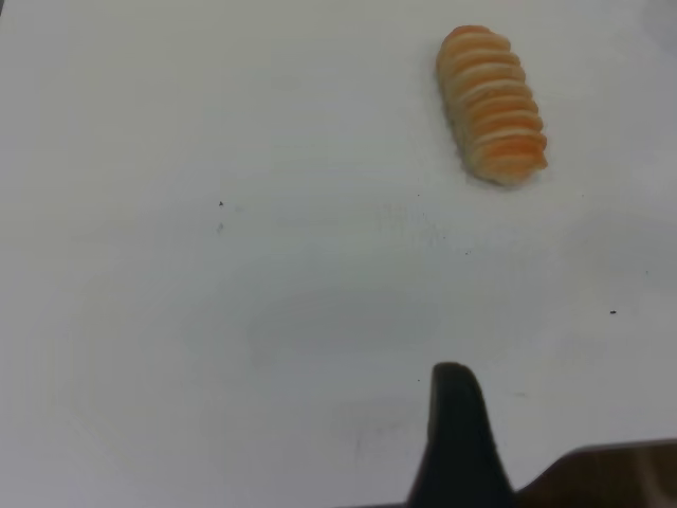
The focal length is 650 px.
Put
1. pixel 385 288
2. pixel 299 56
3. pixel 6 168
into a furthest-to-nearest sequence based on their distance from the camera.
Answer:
pixel 299 56 > pixel 6 168 > pixel 385 288

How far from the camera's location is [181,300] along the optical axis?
46.8cm

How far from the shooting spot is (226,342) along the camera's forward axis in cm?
45.2

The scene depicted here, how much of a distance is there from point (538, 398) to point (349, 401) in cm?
12.5

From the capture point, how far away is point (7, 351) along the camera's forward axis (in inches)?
17.79

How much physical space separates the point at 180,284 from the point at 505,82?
0.288 meters

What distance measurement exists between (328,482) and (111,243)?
23.9cm

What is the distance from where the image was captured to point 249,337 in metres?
0.454

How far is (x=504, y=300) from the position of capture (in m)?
0.462

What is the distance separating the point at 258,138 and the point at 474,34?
19.4 cm

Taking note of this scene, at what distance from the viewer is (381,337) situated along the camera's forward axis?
1.481ft

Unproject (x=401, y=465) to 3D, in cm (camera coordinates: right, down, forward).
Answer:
(3.5, 12.9, 41.2)

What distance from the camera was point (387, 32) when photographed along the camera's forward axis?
0.582 m

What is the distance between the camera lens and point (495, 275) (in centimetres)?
47.1

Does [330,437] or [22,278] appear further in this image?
[22,278]

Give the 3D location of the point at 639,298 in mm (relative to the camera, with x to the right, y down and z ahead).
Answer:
(206, 26, 460)

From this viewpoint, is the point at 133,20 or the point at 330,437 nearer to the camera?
the point at 330,437

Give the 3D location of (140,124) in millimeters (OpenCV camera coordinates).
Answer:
(-171, -114, 542)

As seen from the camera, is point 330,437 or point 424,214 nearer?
point 330,437

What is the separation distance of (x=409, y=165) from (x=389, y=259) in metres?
0.087

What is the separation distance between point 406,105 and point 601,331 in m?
0.239

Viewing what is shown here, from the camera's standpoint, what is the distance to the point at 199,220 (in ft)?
1.635

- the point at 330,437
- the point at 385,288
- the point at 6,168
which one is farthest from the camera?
the point at 6,168
